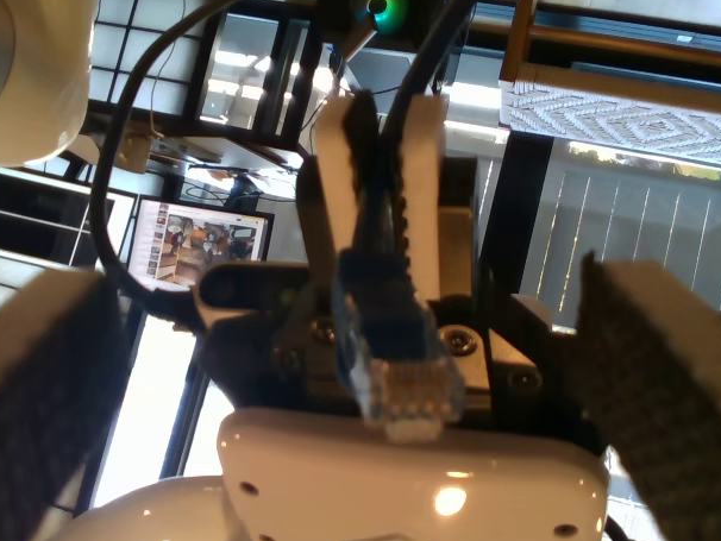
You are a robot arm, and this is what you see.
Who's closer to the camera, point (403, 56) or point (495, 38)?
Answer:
Point (403, 56)
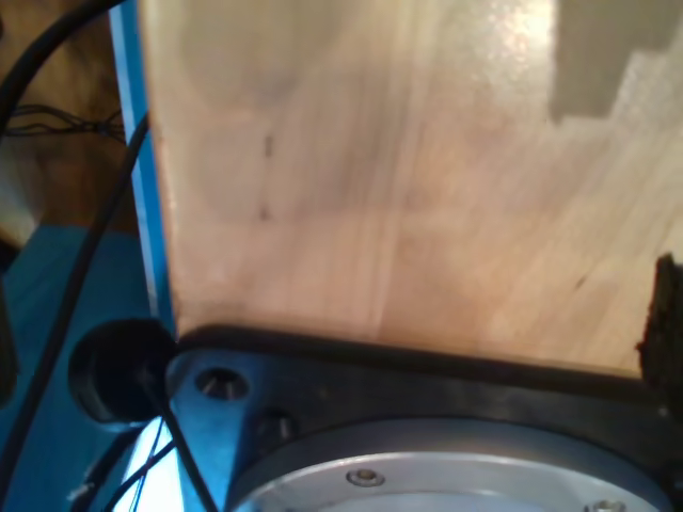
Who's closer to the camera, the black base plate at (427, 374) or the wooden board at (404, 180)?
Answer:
The wooden board
